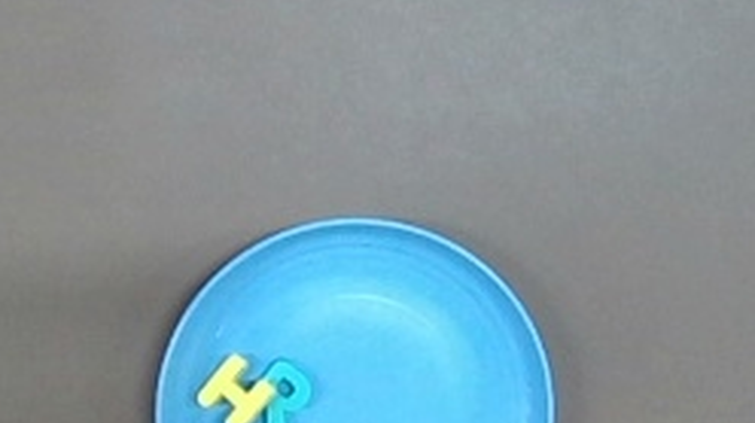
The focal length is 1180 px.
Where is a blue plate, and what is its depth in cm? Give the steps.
Position in the image: (351, 418)
Opposite edges: (156, 412), (552, 412)
Size in pixels = 552 − 156 = 396 px
True size ≈ 19.7 cm
Depth = focal length × true size / size in pixels = 1180 × 19.7 / 396 = 58.7 cm
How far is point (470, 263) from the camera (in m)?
0.577
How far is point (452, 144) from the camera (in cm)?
58.2
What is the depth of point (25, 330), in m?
0.593
